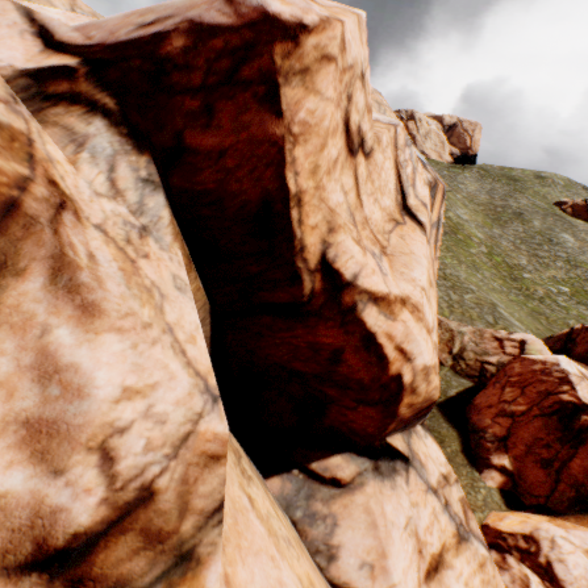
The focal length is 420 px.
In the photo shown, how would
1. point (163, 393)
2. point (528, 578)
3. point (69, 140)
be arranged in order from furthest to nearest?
point (528, 578)
point (69, 140)
point (163, 393)

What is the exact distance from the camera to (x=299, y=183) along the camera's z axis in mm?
6660

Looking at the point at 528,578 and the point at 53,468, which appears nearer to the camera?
the point at 53,468

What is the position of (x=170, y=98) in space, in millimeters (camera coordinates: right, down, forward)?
(-1786, -2832, 5832)

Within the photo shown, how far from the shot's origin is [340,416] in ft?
28.5

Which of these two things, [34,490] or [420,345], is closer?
[34,490]

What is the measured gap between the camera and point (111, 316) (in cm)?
432

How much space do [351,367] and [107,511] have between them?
4.81m

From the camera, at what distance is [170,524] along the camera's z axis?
435 cm

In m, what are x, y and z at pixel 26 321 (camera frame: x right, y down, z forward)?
(-2.48, 0.25, 3.82)

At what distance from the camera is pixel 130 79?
18.9ft

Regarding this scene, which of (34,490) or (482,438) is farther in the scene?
(482,438)

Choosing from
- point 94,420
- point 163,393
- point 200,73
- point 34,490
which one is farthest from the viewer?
point 200,73

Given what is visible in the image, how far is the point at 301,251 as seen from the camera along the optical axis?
7.05 meters

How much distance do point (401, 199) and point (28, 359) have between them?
9510 mm

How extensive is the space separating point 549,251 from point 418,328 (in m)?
52.6

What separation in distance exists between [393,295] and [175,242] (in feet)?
14.1

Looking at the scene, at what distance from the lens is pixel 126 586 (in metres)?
3.99

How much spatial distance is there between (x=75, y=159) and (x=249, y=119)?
2418 millimetres

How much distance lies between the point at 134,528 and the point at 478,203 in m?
73.2

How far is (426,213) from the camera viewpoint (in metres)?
11.7

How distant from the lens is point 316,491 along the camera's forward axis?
28.1 ft

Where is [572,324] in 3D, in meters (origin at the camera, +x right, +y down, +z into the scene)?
(22.78, 2.35, 35.76)
